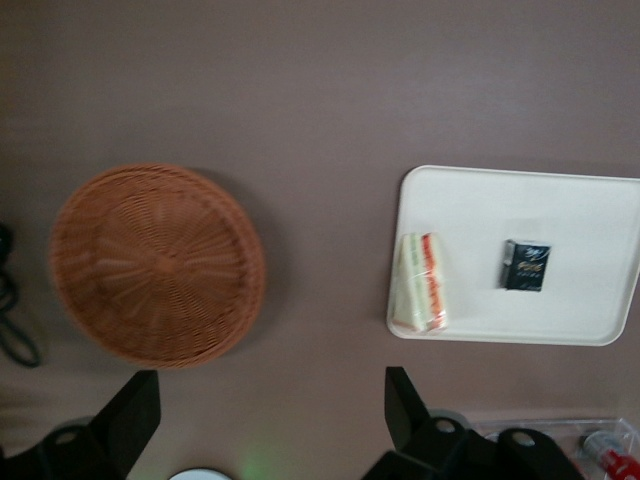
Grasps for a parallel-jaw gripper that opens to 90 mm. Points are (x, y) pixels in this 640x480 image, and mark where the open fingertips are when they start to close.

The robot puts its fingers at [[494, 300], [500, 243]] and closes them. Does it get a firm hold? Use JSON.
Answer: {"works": false, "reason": "slips"}

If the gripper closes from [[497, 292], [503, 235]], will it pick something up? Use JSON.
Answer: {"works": false, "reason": "slips"}

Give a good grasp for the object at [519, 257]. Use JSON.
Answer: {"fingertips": [[494, 263], [549, 267]]}

